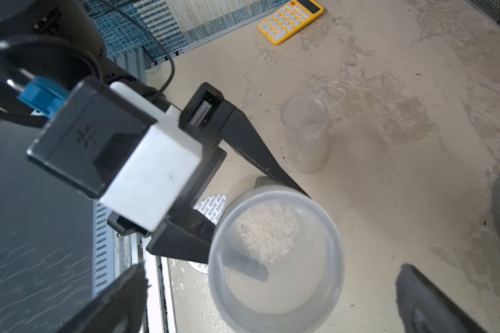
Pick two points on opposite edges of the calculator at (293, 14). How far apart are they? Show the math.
Real size: about 13.9 cm
Edge pixels: (265, 35), (314, 0)
Size in the image = sqrt((314 - 265)^2 + (35 - 0)^2) = 60 px
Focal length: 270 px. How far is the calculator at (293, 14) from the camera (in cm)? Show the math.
Distance from the camera = focal length * real size / size in the image = 270 * 13.9 / 60 = 62.5 cm
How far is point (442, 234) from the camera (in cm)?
36.8
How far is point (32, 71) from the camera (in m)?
0.134
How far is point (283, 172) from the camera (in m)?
0.187
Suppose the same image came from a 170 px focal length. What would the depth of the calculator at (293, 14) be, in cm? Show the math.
Distance from the camera = focal length * real size / size in the image = 170 * 13.9 / 60 = 39.4 cm
